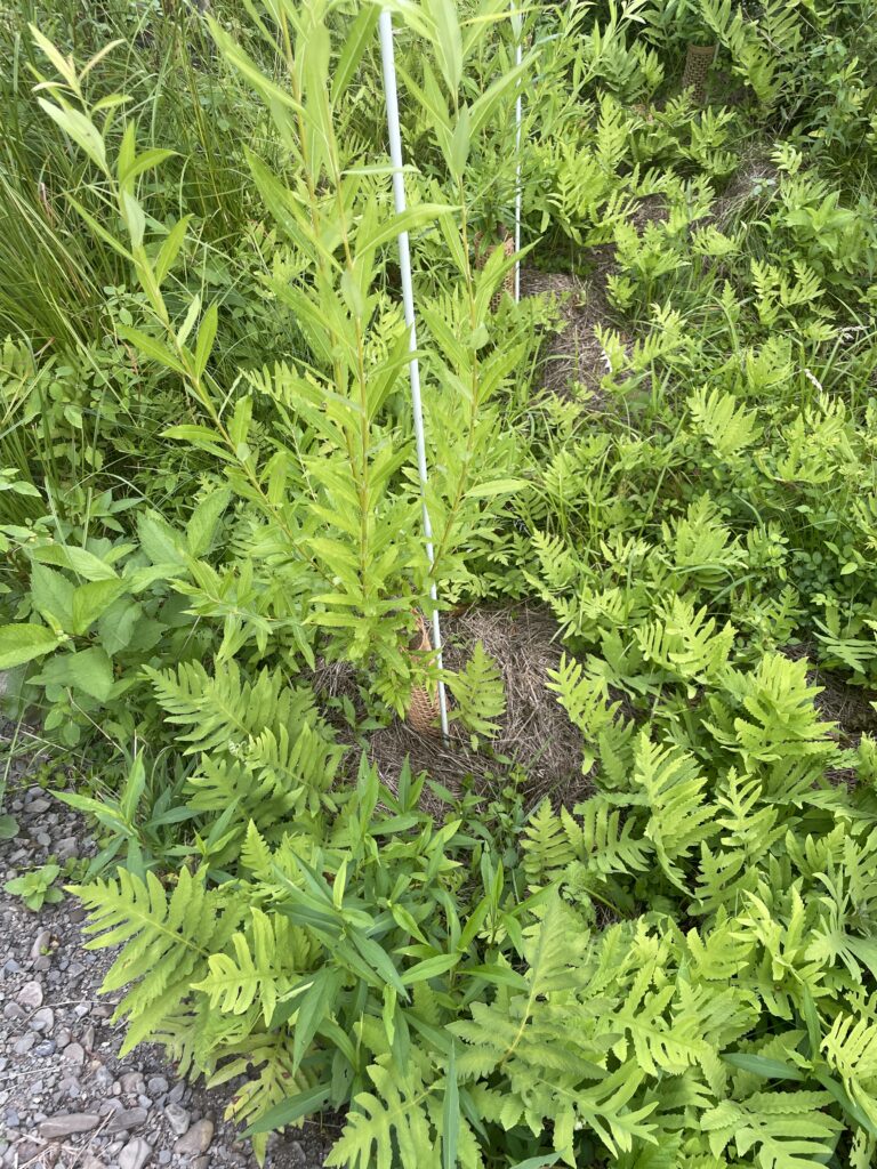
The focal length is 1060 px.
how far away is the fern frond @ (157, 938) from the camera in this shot 147.4 centimetres
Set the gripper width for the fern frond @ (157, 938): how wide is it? 22.0 centimetres
